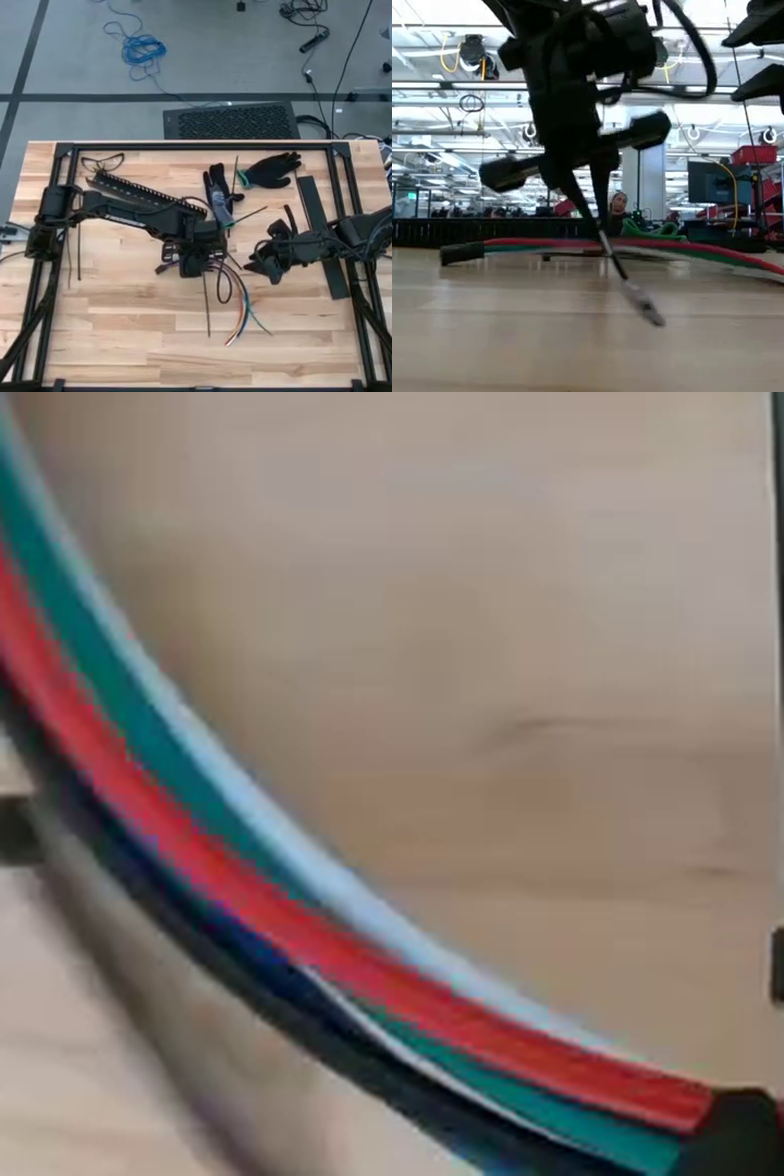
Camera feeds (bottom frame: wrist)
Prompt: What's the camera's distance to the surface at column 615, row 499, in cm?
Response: That's 13.3 centimeters.

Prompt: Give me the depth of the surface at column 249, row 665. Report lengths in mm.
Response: It's 159 millimeters away.

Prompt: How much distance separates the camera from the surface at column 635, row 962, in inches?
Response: Its depth is about 5.5 inches.

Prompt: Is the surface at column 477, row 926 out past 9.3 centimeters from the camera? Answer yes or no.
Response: yes

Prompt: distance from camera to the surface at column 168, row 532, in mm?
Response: Approximately 161 millimeters.

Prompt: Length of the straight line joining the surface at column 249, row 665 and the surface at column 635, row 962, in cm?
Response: Roughly 5.5 centimeters.

